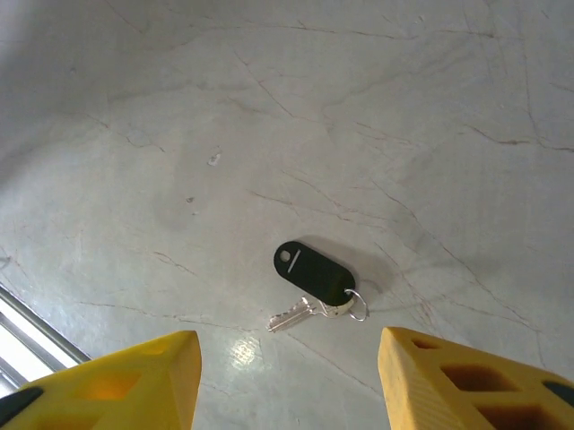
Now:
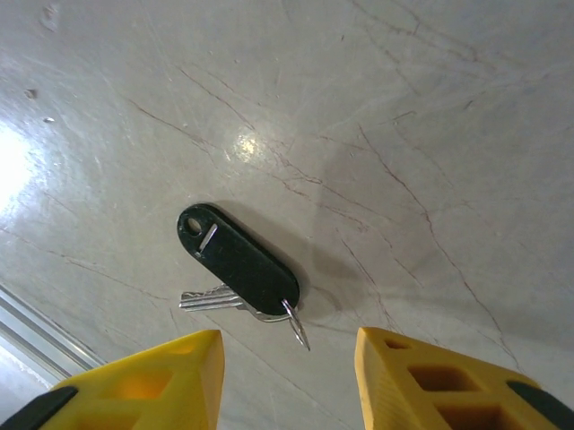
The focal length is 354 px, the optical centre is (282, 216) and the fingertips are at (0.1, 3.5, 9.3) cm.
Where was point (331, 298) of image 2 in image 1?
[374, 285]
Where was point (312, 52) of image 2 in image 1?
[344, 153]
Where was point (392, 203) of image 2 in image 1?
[395, 212]
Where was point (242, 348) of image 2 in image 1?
[317, 357]
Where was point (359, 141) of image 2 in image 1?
[371, 185]
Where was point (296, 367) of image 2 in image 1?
[361, 360]
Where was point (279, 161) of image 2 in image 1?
[334, 205]
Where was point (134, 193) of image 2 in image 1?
[244, 246]
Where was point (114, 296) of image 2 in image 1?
[213, 340]
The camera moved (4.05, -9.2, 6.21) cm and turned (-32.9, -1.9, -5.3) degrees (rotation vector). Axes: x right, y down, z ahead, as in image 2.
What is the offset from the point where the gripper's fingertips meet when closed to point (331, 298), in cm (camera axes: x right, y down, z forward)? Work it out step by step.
In image 1: (374, 285)
Lens distortion: small
With the camera's turn undone = (374, 285) rotated by (32.9, 1.9, 5.3) degrees = (395, 84)
Shift in y = 84 - 298 = -214 px
Pixels from centre = 84 - 216 = -132 px
Depth = (focal length * move down - pixels from centre * move ahead) / shift = (354 * (-9.2) - (-132) * 6.21) / (-214) = (-3256.8 - (-819.72)) / (-214) = -2437.08 / (-214) = 11.4 cm
Right of the camera = (x - centre x) * depth / focal length = (331 - 282) * 11.4 / 354 = 1.6 cm
Down from the camera = (y - centre y) * depth / focal length = (298 - 216) * 11.4 / 354 = 2.6 cm
From the fingertips = (right, down, depth) - fingertips = (1.6, 2.6, 11.4) - (0.1, 3.5, 9.3) = (1.5, -0.9, 2.1) cm
Is that point where the fingertips would close? no
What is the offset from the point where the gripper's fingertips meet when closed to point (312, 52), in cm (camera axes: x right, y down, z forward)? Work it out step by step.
In image 1: (344, 153)
Lens distortion: small
With the camera's turn undone = (344, 153) rotated by (32.9, 1.9, 5.3) degrees = (399, -105)
Shift in y = -105 - 52 = -157 px
Pixels from centre = -105 - 216 = -321 px
Depth = (focal length * move down - pixels from centre * move ahead) / shift = (354 * (-9.2) - (-321) * 6.21) / (-157) = (-3256.8 - (-1993.41)) / (-157) = -1263.39 / (-157) = 8.0 cm
Right of the camera = (x - centre x) * depth / focal length = (312 - 282) * 8.0 / 354 = 0.7 cm
Down from the camera = (y - centre y) * depth / focal length = (52 - 216) * 8.0 / 354 = -3.7 cm
From the fingertips = (right, down, depth) - fingertips = (0.7, -3.7, 8.0) - (0.1, 3.5, 9.3) = (0.6, -7.2, -1.3) cm
Is that point where the fingertips would close? no
